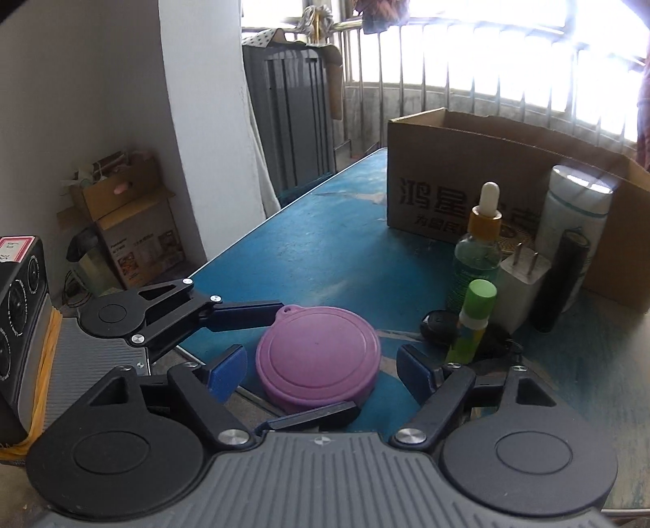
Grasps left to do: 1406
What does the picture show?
A gripper faces a table holding a round silicone-like container, small bottles and a box, with a bright railed window behind.

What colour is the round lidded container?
The round lidded container is purple.

what's the real distance the black cylinder at (563, 279) to the blue table at (325, 243)
8.6 inches.

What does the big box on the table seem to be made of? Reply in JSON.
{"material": "cardboard"}

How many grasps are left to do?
There are 1406 grasps left to do.

